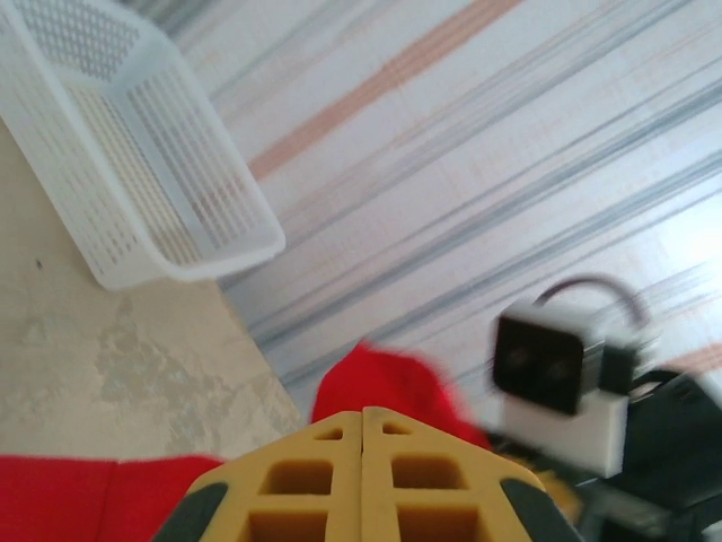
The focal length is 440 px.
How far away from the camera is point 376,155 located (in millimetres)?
595

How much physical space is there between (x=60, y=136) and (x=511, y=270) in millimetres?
529

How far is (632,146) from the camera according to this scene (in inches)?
20.88

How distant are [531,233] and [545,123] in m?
0.138

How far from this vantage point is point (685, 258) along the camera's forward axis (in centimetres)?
54.5

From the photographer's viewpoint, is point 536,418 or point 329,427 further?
point 536,418

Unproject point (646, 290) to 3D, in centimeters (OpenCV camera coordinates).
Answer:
(37.5, 2.9, 56.3)

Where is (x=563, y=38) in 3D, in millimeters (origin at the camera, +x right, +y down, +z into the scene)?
(248, -274, 520)

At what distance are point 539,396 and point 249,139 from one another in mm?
546

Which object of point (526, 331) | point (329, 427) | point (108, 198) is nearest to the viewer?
point (329, 427)

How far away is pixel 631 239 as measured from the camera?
1.816ft

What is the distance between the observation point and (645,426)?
232 millimetres

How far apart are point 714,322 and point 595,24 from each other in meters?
0.399

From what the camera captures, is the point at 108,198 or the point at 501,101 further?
the point at 501,101

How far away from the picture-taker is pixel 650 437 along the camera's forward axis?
0.748ft

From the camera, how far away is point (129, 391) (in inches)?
15.99

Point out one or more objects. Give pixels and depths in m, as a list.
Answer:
- basket [135,169]: 0.563 m

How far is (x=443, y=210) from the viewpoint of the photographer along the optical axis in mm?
593
